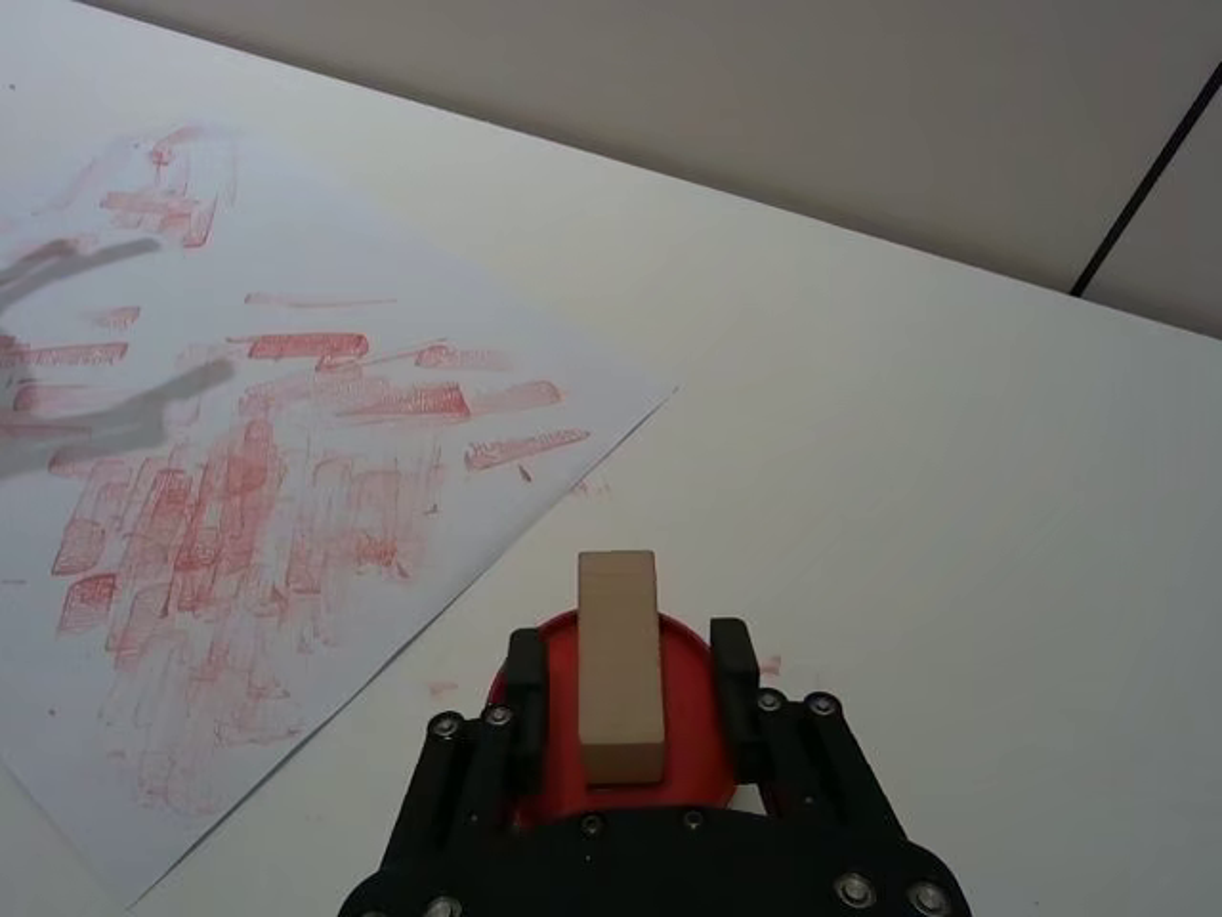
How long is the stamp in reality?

About 0.048m

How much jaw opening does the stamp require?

About 0.017m

